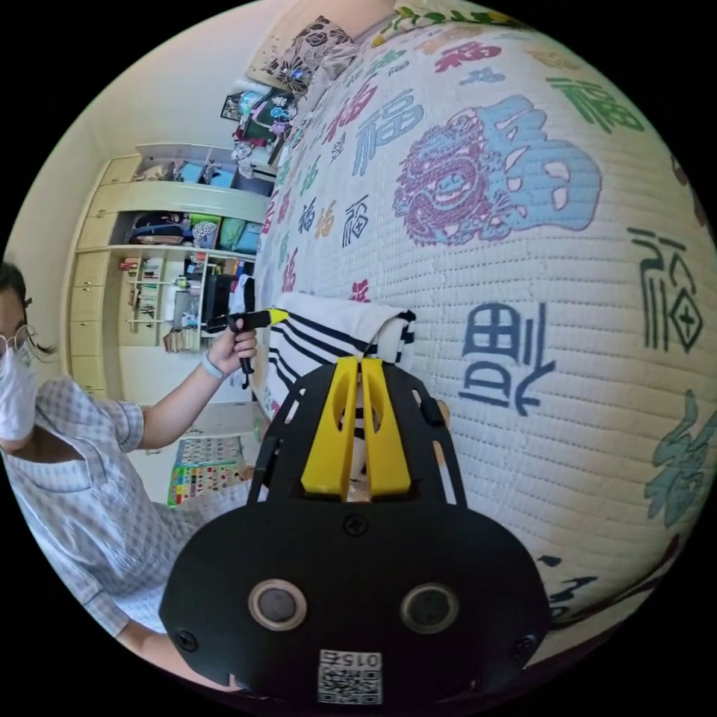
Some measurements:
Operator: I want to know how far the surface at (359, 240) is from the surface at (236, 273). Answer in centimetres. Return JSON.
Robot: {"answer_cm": 221.3}
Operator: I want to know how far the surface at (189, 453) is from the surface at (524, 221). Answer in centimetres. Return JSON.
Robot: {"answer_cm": 218.8}
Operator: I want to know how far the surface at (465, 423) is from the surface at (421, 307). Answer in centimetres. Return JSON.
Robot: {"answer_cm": 8.3}
